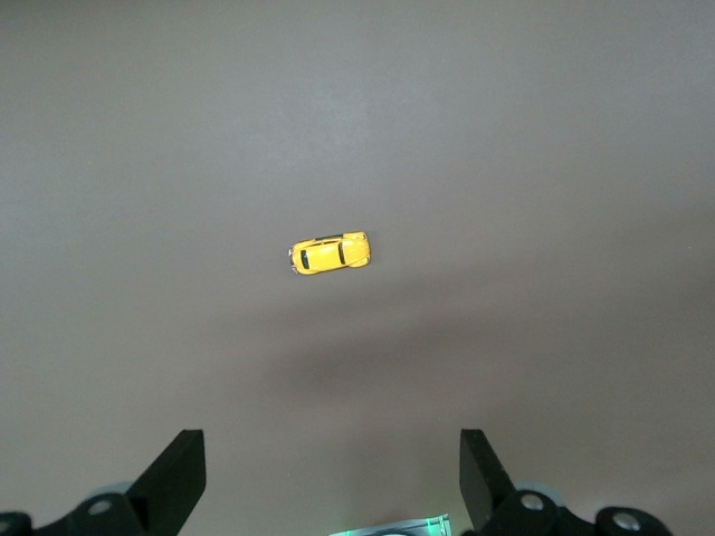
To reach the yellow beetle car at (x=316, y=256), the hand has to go left.
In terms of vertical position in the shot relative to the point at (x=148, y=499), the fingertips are further up.
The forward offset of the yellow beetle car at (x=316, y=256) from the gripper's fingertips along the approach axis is 16 inches.
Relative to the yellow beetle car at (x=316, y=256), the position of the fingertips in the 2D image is lower.
